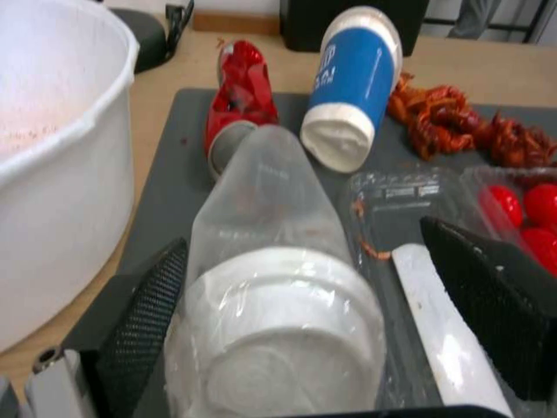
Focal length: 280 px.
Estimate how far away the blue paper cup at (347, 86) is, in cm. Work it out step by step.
Real size ≈ 7.4 cm
Opposite edges: (315, 79), (389, 97)
Apparent size = √((389 − 315)² + (97 − 79)²) = 76 px
Distance = focal length × real size ÷ apparent size = 280 × 7.4 ÷ 76 = 27.3 cm
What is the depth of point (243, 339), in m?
0.09
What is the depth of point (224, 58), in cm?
28.2
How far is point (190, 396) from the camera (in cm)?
10.2
